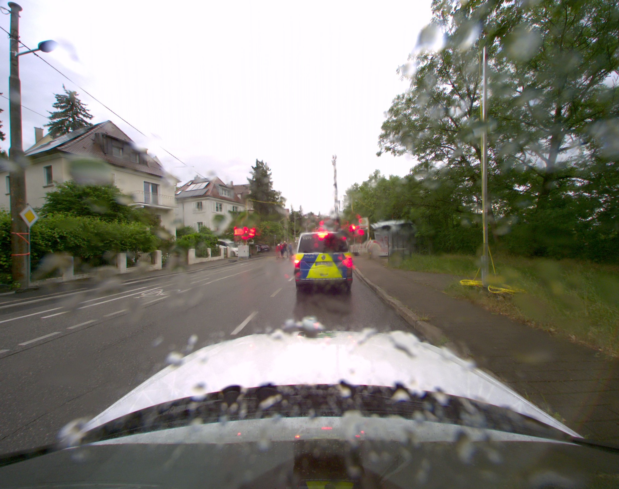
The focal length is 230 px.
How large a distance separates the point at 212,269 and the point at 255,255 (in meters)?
14.6

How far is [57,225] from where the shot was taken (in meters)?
9.19

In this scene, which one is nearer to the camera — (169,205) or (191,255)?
(191,255)

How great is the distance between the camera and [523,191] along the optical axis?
48.0 feet

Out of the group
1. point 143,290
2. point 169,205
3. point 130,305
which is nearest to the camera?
point 130,305

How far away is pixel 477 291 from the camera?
4.97 m

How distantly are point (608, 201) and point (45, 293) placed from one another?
2131 centimetres

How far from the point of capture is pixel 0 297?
21.8 feet

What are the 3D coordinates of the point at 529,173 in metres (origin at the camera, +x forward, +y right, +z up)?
(13.29, 12.39, 3.94)

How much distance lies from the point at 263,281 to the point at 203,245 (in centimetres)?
1255

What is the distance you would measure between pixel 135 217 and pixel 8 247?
8.49 metres

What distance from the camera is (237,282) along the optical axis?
9510mm

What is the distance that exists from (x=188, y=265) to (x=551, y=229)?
20.7 meters

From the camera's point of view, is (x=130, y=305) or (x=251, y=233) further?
(x=251, y=233)

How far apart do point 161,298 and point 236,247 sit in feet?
68.7

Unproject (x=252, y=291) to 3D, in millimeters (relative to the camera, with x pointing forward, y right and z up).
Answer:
(7627, -2016, -1568)

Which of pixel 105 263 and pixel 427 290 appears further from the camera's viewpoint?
pixel 105 263

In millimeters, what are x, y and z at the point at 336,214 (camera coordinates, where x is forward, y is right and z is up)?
(57348, 5537, 6921)

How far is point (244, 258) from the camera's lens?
77.1 feet

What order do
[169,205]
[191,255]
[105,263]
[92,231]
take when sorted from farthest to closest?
[169,205]
[191,255]
[105,263]
[92,231]

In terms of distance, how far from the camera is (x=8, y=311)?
217 inches

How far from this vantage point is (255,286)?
8507mm

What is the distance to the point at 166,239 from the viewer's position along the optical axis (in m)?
21.2
